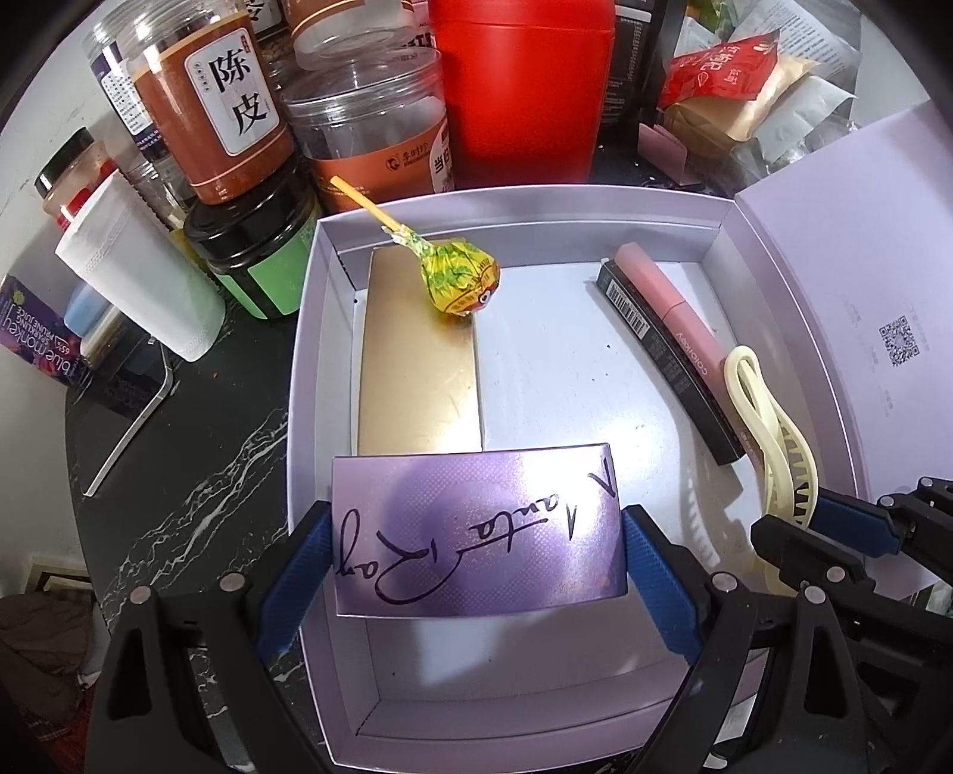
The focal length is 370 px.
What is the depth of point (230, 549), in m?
0.15
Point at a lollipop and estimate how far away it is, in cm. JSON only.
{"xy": [459, 280], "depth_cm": 11.6}
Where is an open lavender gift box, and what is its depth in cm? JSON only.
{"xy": [310, 358], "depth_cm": 12.7}
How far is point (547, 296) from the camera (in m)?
0.18
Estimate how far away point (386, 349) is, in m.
0.13
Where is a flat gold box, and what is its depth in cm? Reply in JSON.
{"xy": [417, 370], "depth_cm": 12.9}
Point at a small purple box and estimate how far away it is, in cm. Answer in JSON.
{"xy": [480, 527], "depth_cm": 9.9}
